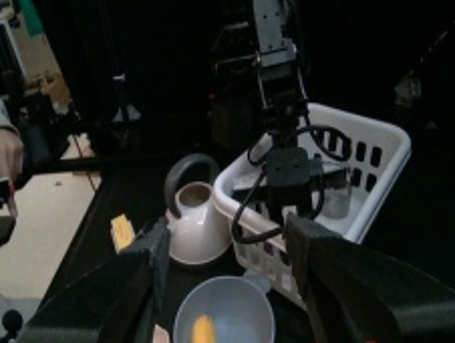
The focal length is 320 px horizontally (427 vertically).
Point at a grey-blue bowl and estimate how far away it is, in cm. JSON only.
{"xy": [238, 307], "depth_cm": 43.1}
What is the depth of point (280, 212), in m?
0.383
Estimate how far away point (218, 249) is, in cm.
51.3
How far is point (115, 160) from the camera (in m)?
0.752
